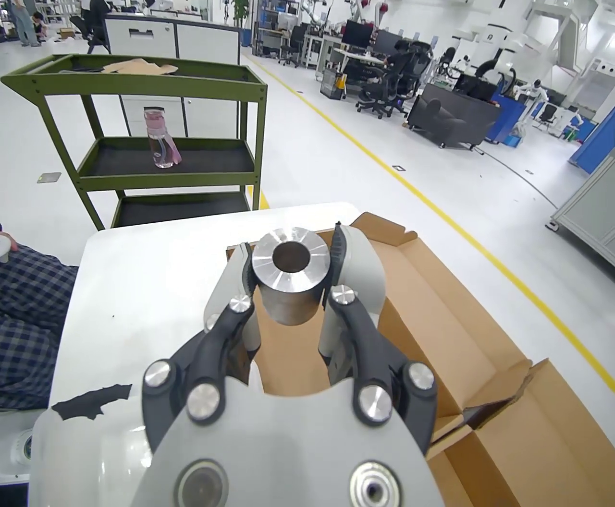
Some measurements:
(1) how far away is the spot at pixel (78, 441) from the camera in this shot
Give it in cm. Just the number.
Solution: 22.5
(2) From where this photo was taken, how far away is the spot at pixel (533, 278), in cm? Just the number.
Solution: 144.6
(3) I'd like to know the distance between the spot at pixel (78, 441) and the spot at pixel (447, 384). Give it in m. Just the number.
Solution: 0.429
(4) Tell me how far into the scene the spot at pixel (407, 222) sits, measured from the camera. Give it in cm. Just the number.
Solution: 165.2
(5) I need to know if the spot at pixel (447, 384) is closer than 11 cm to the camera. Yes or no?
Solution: no
